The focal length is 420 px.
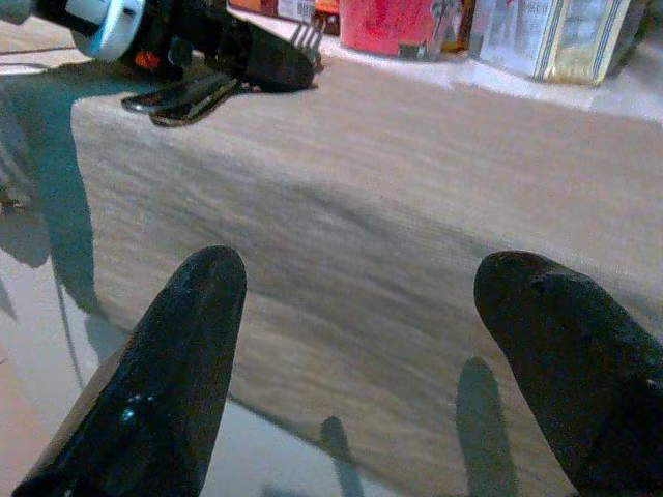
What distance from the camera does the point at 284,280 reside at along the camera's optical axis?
0.578 ft

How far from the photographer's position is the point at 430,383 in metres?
0.167

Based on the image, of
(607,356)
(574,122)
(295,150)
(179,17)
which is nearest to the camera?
(607,356)

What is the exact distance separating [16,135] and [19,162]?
23 millimetres

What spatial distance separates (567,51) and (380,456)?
386 millimetres

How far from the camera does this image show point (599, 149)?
0.713ft

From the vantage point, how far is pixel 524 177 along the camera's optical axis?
173mm

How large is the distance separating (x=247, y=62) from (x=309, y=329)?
142 mm

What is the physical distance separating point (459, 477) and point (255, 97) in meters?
0.216

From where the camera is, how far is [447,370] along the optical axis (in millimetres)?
159

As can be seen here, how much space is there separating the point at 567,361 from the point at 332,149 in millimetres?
129

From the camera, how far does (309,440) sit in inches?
9.24

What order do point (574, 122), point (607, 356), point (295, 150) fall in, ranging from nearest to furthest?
point (607, 356) < point (295, 150) < point (574, 122)

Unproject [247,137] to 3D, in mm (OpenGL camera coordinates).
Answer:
(-36, 46, -179)

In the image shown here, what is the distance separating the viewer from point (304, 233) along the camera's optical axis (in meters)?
0.159

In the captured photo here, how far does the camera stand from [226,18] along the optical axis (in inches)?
8.16

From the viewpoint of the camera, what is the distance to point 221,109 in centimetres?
20.5

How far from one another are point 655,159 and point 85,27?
0.944 feet

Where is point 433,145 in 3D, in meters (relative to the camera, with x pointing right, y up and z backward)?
(0.048, 0.046, -0.194)

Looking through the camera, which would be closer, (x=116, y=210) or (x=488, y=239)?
(x=488, y=239)

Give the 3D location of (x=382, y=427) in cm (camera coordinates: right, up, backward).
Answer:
(2.5, -8.7, -19.8)

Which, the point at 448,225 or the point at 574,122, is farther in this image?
the point at 574,122
